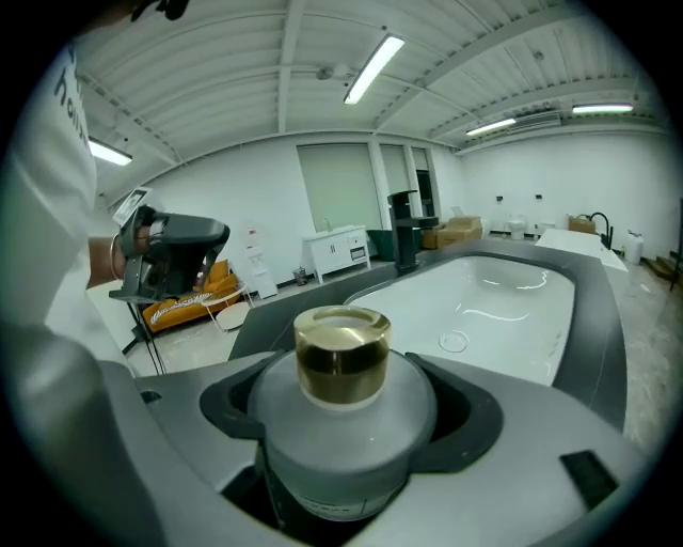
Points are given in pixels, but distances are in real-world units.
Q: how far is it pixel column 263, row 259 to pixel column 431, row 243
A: 330.4 centimetres
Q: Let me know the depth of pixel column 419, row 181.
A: 384.9 centimetres
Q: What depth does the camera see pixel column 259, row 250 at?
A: 251.7 centimetres
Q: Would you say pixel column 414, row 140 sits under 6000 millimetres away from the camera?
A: yes
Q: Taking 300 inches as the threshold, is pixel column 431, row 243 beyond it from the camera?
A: no
